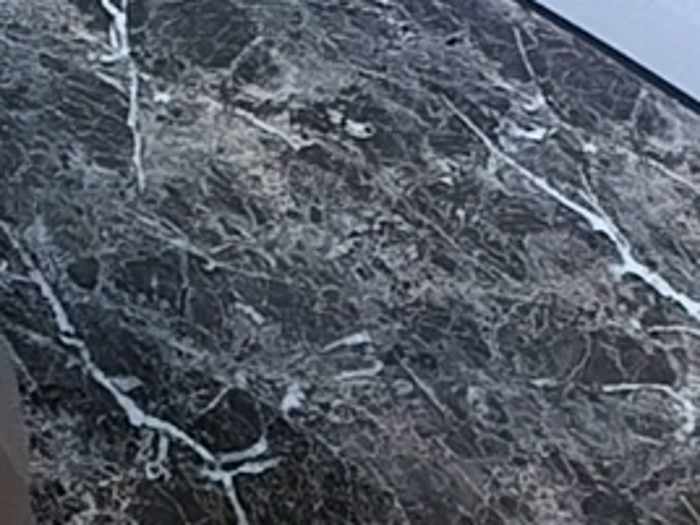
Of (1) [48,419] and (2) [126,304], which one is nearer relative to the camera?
(1) [48,419]

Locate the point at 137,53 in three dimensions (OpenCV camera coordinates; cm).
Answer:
(-12.0, -11.8, 48.8)

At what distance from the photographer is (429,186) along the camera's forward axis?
485 mm

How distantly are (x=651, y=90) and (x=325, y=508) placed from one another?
355mm

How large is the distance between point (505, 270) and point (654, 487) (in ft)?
0.447

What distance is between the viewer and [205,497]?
0.373 m

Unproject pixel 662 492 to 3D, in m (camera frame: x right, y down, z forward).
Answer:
(0.157, 0.115, 0.422)

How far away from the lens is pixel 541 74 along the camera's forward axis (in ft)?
1.803

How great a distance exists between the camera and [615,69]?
0.568 metres

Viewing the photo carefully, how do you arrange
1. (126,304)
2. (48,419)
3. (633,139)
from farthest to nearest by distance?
(633,139) > (126,304) > (48,419)

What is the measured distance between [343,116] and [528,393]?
0.601 ft

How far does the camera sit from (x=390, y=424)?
0.409 metres

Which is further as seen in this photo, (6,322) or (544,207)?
(544,207)

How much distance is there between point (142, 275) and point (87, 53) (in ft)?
0.483

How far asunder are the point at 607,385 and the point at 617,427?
2.3 centimetres

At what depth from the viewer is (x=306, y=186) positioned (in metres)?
0.467

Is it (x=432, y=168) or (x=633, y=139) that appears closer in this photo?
(x=432, y=168)

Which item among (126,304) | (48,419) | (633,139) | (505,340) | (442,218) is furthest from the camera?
(633,139)

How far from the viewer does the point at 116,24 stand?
497mm

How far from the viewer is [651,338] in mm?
467

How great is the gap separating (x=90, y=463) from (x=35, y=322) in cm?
7.3

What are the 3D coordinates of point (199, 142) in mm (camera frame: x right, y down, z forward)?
(-79, -63, 465)

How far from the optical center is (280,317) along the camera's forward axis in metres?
0.425
